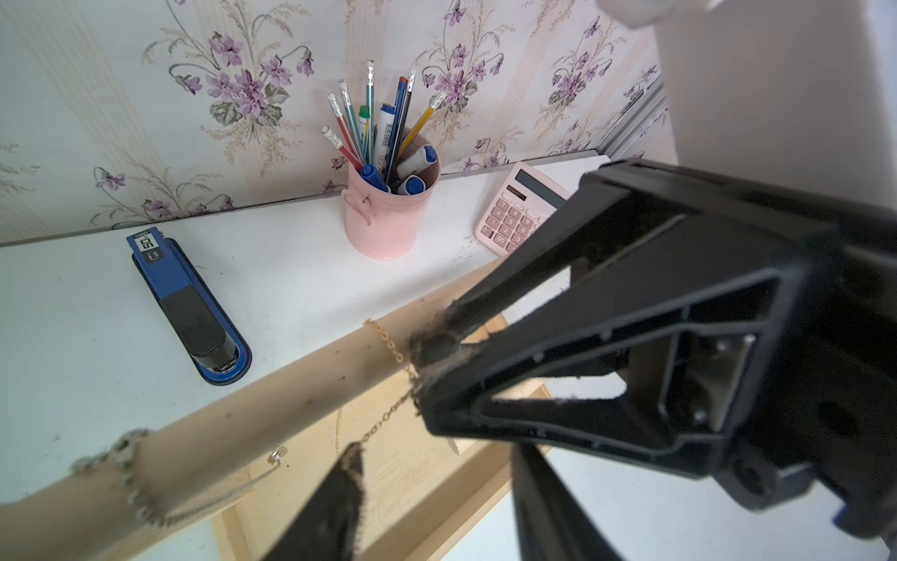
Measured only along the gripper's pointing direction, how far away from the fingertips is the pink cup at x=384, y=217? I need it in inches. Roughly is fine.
10
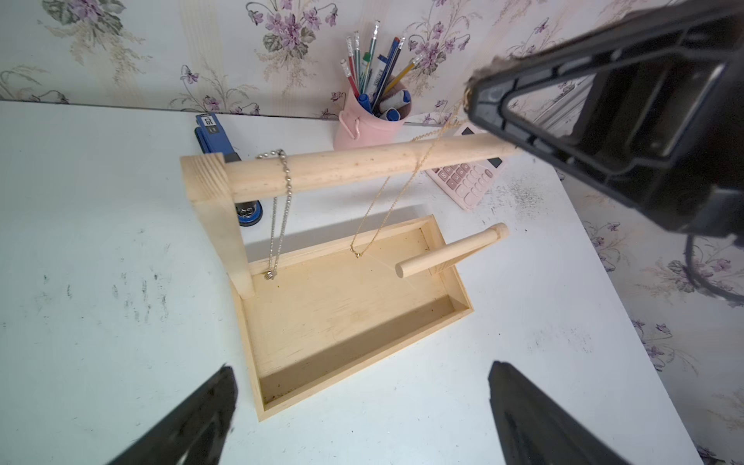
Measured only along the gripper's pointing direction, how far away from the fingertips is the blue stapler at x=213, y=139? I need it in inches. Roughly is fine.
11
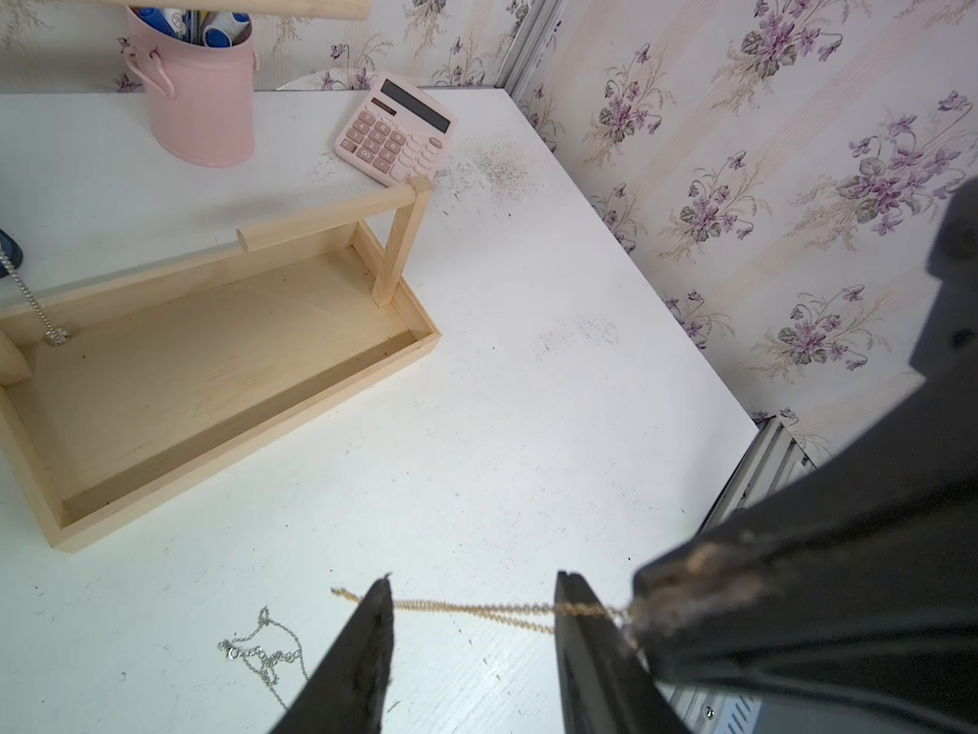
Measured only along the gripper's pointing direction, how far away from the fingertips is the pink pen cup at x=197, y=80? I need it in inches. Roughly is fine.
14
